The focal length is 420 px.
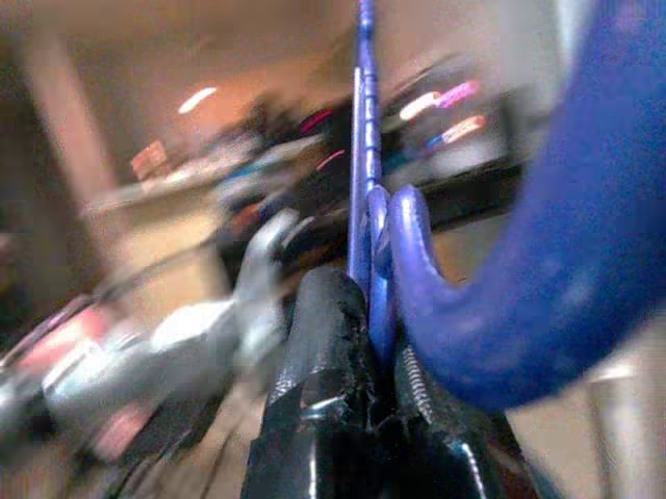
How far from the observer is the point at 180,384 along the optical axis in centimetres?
28.0

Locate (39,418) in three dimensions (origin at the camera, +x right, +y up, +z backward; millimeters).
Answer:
(-192, -113, -275)

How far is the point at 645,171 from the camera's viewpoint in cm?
4.6

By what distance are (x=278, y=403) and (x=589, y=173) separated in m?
0.051

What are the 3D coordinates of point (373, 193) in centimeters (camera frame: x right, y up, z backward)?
(1.0, 1.2, -10.0)

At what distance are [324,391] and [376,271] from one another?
1.10 inches

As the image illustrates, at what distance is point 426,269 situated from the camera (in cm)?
6.8

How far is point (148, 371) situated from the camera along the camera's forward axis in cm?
27.4

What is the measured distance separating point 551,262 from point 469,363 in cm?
2.0

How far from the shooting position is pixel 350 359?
65 mm

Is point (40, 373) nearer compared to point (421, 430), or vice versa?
point (421, 430)

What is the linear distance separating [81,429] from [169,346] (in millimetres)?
86

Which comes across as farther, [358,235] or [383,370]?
[358,235]

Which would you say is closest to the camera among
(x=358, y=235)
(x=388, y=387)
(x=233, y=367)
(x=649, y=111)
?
(x=649, y=111)

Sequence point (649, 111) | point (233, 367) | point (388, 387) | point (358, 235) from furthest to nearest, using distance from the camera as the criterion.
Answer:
point (233, 367) → point (358, 235) → point (388, 387) → point (649, 111)

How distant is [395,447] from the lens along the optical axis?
0.209 feet

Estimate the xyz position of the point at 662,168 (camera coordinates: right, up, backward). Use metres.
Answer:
(0.036, 0.008, -0.046)

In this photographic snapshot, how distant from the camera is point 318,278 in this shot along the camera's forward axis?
83mm

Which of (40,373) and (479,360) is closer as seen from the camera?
(479,360)

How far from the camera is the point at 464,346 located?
0.199 ft

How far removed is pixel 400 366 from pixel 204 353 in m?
0.229

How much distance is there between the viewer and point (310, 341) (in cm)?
6.7
